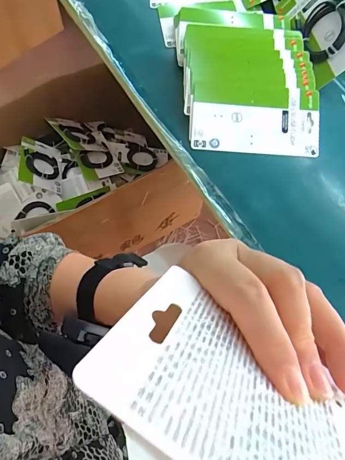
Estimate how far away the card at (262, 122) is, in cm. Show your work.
Endpoints: (189, 123), (319, 123)
Physical size ≈ 18.8 cm
Apparent size = 319 - 189 = 130 px
Focal length ≈ 340 px
Depth = focal length × physical size / apparent size = 340 × 18.8 / 130 = 49.2 cm
